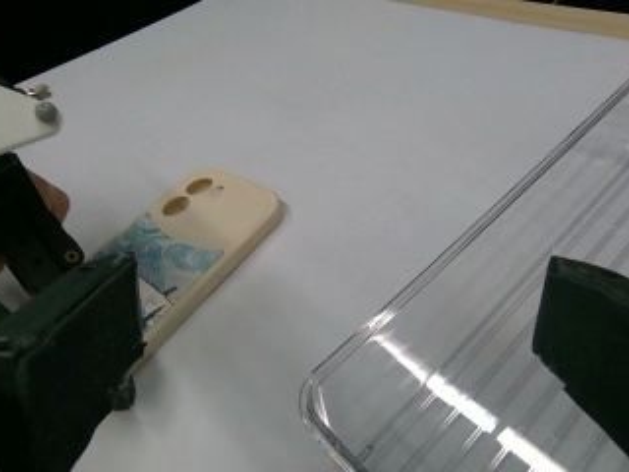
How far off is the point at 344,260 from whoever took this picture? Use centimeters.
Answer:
23.1 centimeters from the camera.
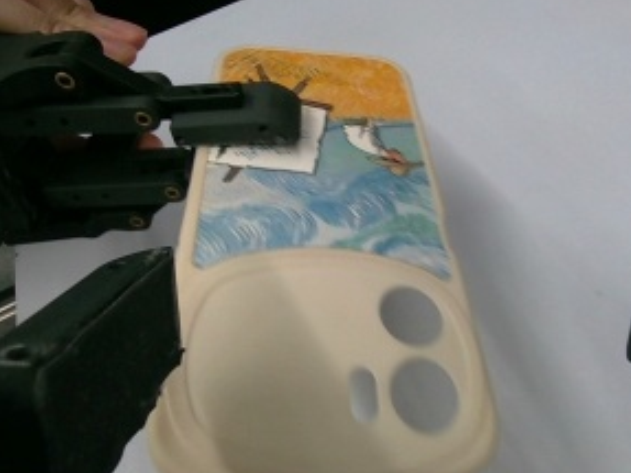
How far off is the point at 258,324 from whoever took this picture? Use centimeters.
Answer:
12.5 centimeters from the camera.
